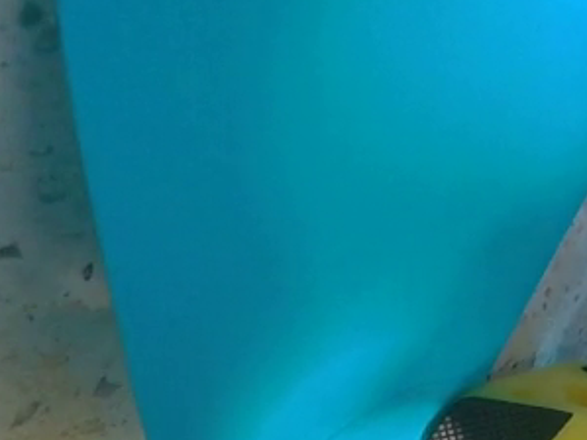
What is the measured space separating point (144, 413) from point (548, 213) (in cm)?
8.3

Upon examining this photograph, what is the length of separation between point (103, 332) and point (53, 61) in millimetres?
30

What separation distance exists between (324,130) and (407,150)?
0.051ft

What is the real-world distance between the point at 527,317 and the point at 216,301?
8.4 cm

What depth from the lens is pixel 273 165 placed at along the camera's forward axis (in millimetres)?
84

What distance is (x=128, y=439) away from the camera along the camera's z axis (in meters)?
0.091

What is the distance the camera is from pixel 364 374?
0.373 ft

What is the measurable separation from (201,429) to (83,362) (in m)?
0.015

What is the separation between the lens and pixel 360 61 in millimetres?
86

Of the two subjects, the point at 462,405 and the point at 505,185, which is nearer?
the point at 505,185

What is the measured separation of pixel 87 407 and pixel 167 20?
0.141ft

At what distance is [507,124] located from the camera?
11.0 cm

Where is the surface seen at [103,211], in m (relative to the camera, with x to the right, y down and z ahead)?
(-0.017, -0.001, 0.070)

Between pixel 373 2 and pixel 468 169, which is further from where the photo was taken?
pixel 468 169

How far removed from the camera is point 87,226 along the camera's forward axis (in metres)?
0.075

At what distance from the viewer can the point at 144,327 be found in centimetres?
7.7

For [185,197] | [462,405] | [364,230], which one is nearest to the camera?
[185,197]

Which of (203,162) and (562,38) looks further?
(562,38)

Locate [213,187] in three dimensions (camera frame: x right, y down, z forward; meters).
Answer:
(-0.008, -0.003, 0.079)

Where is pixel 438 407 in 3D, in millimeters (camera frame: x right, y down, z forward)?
(27, 35, 138)

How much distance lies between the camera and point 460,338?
13.0cm

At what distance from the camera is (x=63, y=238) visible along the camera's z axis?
74 millimetres

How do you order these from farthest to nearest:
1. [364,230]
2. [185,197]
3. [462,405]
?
[462,405] → [364,230] → [185,197]
